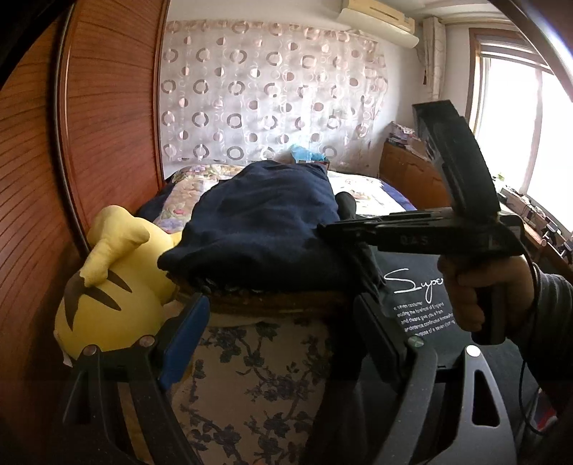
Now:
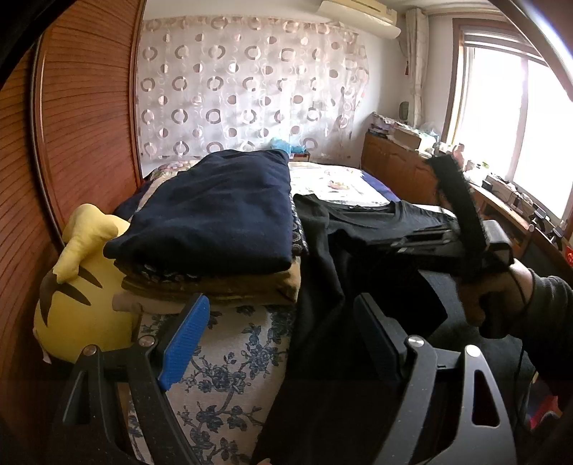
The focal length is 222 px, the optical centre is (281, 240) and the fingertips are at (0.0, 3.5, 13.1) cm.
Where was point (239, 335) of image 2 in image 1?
[299, 345]
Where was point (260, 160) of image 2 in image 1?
[305, 175]
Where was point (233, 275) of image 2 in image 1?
[300, 291]
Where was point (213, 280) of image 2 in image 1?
[278, 294]
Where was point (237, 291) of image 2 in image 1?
[300, 305]
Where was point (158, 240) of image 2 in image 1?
[227, 256]
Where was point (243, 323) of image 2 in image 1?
[301, 334]
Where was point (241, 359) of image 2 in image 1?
[303, 368]
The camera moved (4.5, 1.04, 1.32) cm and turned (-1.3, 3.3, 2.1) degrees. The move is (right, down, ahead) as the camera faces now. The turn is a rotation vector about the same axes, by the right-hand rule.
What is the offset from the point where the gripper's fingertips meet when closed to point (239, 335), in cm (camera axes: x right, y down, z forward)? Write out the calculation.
In image 1: (299, 345)
Lens distortion: too large to triangulate
Depth by eye ≈ 17.8 cm
Right of the camera ≈ -3.6 cm
Down from the camera ≈ 8.2 cm
Offset = (right, down, depth) − fingertips = (-3.6, 8.2, 17.8) − (0.0, 3.5, 13.1) = (-3.6, 4.7, 4.7) cm
If I closed now, would that point be between the fingertips? no
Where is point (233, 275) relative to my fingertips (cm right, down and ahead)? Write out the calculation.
In image 1: (300, 291)
Lens distortion: small
Corrected for the turn = (300, 291) rotated by (1.3, -3.3, -2.1) degrees = (289, 285)
Disparity in x = 289 − 233 = 56 px
Pixels from centre = 289 − 281 = 8 px
Depth = (focal length × move right − pixels from centre × move ahead) / disparity = (222 × 4.5 − 8 × 1.32) / 56 = (999 − 10.56) / 56 = 988.44 / 56 = 17.7 cm
Right of the camera ≈ -3.9 cm
Down from the camera ≈ 2.9 cm
Offset = (right, down, depth) − fingertips = (-3.9, 2.9, 17.7) − (0.0, 3.5, 13.1) = (-3.9, -0.6, 4.6) cm
If I closed now, would that point be between the fingertips? no
